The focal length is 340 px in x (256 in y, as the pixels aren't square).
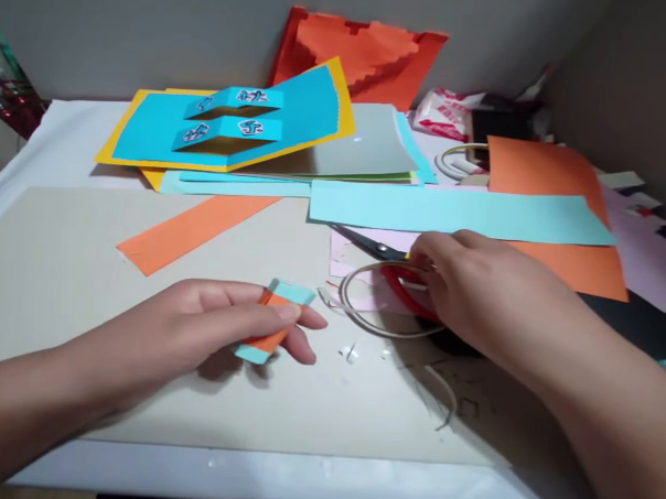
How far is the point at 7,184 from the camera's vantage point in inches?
12.57

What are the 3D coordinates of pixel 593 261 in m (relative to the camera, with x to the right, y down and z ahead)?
(0.223, 0.012, 0.366)

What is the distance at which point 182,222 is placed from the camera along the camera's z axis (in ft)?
1.01

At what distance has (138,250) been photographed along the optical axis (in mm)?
279

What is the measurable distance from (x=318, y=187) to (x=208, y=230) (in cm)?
13.9

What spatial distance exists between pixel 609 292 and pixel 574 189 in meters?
0.16

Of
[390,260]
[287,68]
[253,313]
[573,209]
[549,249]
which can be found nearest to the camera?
[253,313]

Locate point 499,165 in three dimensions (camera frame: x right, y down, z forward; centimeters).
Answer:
(18.7, -13.0, 44.6)

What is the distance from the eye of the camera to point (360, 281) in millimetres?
304

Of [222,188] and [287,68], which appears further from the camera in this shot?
[287,68]

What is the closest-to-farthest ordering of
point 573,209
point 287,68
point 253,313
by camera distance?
point 253,313 → point 573,209 → point 287,68

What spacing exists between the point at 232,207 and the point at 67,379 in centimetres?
24.3

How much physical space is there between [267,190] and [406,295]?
192mm

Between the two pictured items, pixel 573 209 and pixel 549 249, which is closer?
pixel 549 249

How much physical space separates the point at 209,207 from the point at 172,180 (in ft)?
0.22

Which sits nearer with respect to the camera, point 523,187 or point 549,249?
point 549,249

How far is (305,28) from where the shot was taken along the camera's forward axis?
415 millimetres

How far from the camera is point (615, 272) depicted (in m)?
0.36

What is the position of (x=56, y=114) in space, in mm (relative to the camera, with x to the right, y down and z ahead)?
(-417, -275, 432)

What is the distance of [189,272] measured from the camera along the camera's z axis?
278mm

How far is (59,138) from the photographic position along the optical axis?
1.300 ft

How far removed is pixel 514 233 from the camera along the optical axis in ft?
1.21

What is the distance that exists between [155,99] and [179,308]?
438 millimetres
